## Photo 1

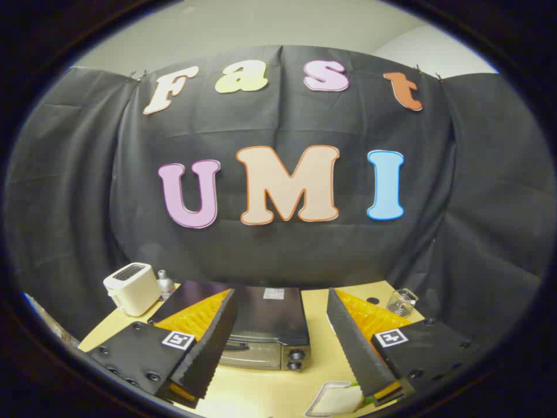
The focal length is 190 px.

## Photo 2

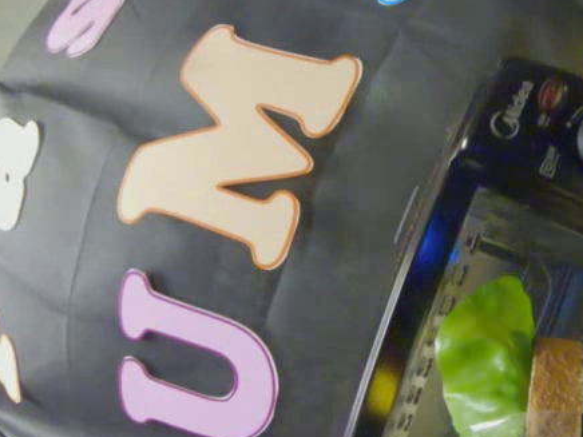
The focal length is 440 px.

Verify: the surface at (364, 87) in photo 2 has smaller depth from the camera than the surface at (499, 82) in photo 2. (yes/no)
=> No
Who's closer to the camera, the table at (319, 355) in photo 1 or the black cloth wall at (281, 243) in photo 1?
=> The table
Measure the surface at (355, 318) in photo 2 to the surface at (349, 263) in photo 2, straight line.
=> 10 centimeters
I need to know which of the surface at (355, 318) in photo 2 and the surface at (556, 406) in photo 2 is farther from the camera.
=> The surface at (355, 318) in photo 2
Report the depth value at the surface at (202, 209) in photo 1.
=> 71 centimeters
